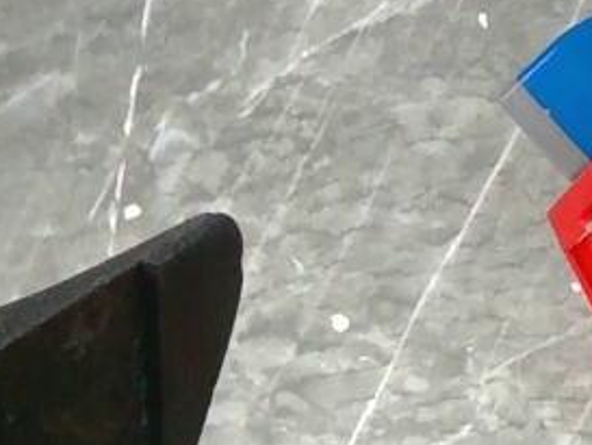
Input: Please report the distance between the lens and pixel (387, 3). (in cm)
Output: 37.7
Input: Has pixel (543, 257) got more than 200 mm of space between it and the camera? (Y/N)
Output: Y
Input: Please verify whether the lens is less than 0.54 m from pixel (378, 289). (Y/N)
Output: Y
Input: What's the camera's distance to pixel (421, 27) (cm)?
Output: 36.8
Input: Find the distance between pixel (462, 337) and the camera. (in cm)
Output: 35.6
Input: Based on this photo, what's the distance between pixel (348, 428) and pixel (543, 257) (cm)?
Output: 10.3
